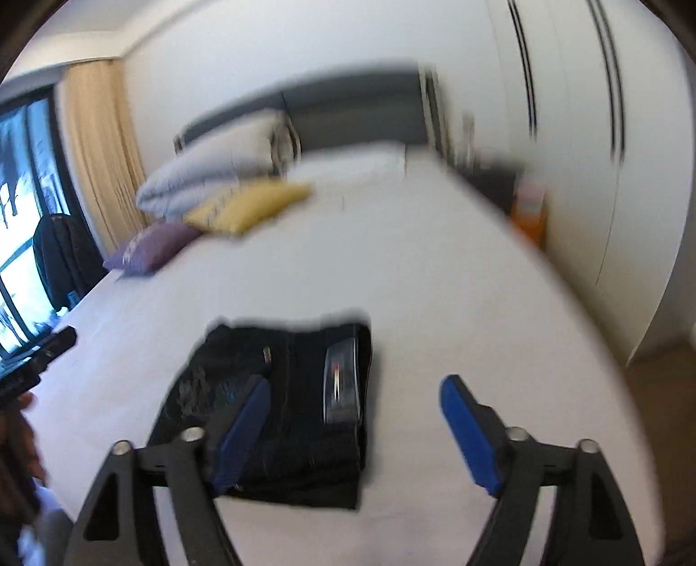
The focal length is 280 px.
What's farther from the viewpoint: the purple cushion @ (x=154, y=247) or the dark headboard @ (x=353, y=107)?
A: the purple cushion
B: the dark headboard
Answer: B
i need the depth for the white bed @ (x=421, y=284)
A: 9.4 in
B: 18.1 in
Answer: B
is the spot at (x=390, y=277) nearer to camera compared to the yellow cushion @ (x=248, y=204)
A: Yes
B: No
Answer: A
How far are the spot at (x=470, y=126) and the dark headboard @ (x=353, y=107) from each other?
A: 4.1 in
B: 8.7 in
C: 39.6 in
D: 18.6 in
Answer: C
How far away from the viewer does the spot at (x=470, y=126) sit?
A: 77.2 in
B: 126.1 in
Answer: A
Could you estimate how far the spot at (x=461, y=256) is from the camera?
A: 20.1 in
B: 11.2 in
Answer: A
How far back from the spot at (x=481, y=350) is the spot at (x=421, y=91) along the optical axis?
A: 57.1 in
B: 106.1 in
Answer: A
